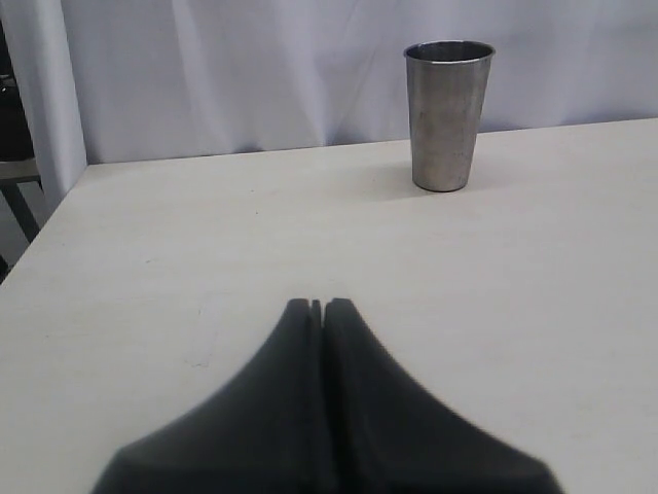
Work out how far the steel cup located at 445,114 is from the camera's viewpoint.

500 mm

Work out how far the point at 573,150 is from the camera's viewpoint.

616 mm

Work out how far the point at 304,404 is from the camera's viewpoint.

71 mm

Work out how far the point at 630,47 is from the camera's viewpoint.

659 mm

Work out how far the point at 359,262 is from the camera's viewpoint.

451 mm

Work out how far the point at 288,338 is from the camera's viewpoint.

94 mm

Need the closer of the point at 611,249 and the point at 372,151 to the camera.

the point at 611,249

